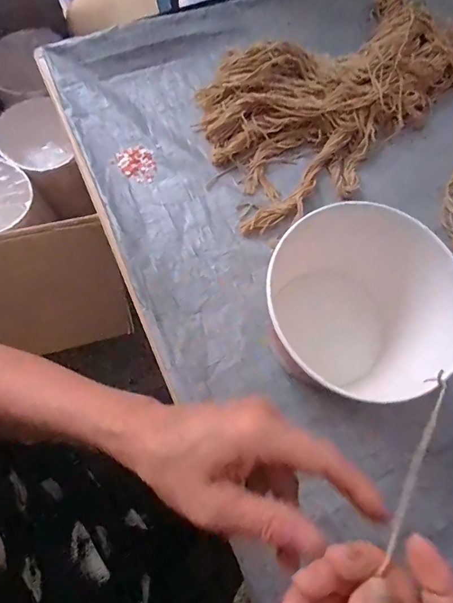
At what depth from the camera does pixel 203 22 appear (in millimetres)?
534

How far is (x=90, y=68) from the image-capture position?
509 millimetres

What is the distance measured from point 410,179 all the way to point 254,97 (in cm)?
22.8

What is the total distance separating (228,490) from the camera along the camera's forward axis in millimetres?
223

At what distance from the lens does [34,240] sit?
0.663 meters

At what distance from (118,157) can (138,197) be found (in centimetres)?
6.0

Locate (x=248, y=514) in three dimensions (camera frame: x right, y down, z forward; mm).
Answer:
(12, 121, 217)

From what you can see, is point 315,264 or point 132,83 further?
point 132,83

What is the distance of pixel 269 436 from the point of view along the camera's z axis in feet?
0.731

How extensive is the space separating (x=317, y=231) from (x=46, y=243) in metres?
0.495

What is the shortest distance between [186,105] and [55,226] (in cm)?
31.2

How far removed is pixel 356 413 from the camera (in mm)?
379

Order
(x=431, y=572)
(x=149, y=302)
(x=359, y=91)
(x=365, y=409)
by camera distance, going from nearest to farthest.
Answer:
(x=431, y=572) → (x=365, y=409) → (x=149, y=302) → (x=359, y=91)

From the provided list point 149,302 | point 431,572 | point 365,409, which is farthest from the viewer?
point 149,302

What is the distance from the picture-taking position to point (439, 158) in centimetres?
50.3

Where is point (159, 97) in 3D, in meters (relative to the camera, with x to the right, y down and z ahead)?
(-0.090, -0.274, 0.520)

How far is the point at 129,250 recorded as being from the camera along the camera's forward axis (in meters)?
0.443

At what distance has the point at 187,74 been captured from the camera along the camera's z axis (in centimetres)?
53.1

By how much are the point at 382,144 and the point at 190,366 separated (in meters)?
0.377

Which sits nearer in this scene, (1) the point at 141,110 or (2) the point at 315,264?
(2) the point at 315,264

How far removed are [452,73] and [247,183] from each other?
0.324 m

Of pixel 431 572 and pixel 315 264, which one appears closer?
pixel 431 572

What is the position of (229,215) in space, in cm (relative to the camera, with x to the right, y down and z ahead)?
(0.4, -10.5, 46.8)
